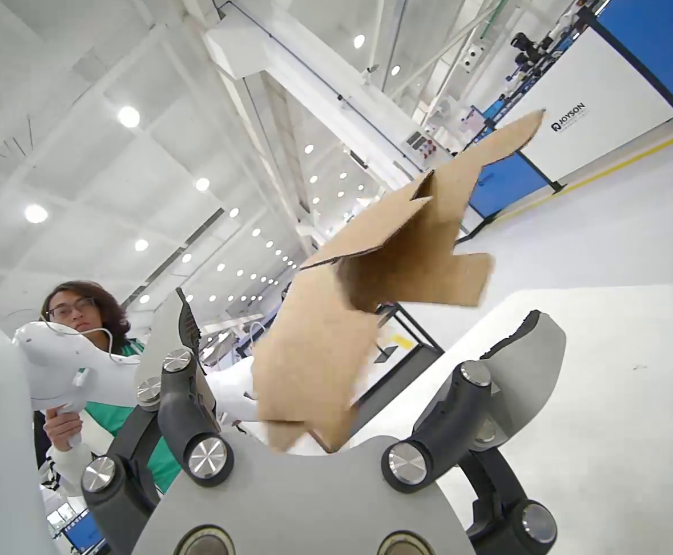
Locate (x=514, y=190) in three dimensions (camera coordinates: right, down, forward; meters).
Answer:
(2.100, -1.038, 3.299)

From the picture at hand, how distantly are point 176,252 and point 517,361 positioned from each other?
566.7cm

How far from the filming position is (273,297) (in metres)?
6.132

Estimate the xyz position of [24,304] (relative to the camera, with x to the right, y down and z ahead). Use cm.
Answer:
(-475.8, 42.7, 371.2)

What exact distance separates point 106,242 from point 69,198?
82.8 centimetres

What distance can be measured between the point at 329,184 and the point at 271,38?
2.841 m

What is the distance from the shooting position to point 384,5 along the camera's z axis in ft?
12.228

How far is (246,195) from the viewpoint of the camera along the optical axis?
5.269m

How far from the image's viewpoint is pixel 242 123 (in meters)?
4.542

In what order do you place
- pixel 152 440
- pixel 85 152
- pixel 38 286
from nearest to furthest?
pixel 152 440
pixel 85 152
pixel 38 286

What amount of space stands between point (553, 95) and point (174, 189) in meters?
5.002

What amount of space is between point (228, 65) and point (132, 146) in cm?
177.6

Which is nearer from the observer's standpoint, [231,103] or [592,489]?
[592,489]

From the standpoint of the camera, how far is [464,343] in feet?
2.065

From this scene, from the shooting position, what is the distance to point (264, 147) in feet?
14.294

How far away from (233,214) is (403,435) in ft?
17.653

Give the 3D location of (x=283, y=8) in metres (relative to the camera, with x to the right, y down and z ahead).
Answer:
(-0.682, -3.467, 3.288)

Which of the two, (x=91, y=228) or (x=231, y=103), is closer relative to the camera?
(x=91, y=228)

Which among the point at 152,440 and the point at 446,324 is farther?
the point at 446,324

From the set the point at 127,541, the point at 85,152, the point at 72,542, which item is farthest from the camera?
the point at 85,152

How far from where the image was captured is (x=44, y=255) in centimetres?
359.8

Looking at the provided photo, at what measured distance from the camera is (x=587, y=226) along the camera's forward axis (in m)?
1.925

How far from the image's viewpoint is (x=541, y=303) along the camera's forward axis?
1.715 ft
